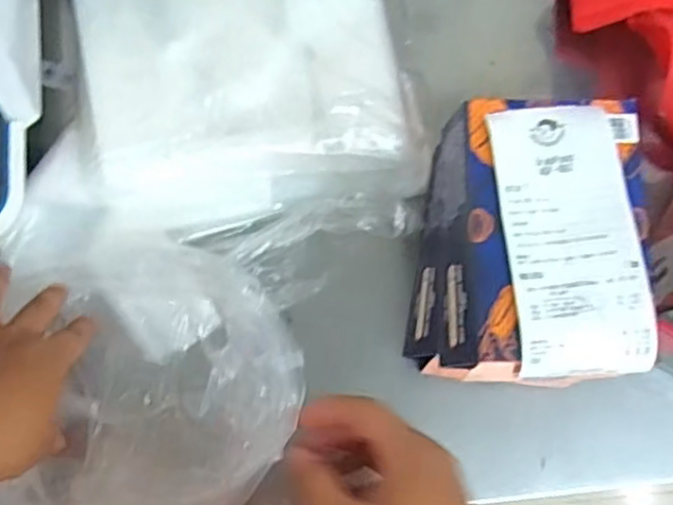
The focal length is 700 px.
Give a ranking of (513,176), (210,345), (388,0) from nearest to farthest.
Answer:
(513,176) < (210,345) < (388,0)

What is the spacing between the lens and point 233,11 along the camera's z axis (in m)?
0.569

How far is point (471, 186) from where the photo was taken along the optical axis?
1.584 feet

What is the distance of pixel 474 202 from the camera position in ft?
1.573

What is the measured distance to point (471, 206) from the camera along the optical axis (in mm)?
481

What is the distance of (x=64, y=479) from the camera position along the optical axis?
0.465 metres

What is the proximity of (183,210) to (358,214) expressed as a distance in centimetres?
13.7

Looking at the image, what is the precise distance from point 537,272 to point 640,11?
0.298 m

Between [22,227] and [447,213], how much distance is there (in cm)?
32.1

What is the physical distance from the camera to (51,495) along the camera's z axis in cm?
46.0

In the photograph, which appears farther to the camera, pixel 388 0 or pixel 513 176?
pixel 388 0

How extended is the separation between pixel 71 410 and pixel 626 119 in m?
0.430

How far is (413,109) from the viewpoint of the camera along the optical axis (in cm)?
59.0

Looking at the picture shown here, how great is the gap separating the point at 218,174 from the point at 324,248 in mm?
103

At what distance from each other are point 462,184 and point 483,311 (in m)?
0.092

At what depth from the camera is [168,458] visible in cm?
48.9

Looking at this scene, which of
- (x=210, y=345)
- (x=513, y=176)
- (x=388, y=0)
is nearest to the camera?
(x=513, y=176)

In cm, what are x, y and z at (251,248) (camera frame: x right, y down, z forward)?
(-6.7, -0.3, 53.7)

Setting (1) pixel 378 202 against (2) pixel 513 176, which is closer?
(2) pixel 513 176

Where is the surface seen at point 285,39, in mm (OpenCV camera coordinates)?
(-43, -170, 574)

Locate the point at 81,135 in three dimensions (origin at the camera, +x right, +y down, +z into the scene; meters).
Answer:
(-0.203, -0.093, 0.540)

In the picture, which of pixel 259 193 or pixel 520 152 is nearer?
pixel 520 152

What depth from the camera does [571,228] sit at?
46.9 cm
